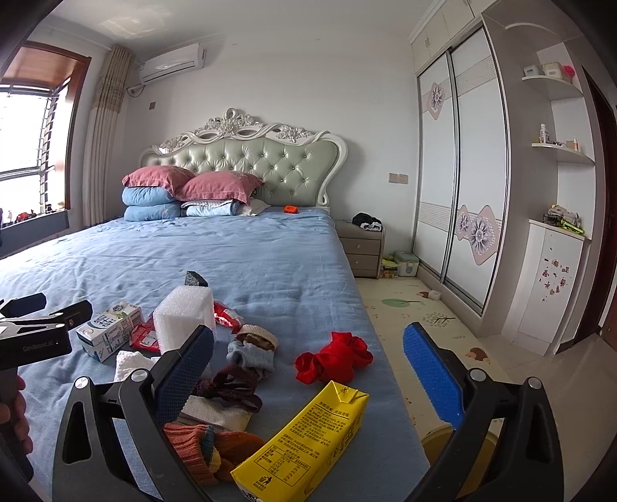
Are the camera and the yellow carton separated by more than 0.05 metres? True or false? true
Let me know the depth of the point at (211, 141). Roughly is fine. about 1.9 metres
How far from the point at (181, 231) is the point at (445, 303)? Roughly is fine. about 1.8 metres
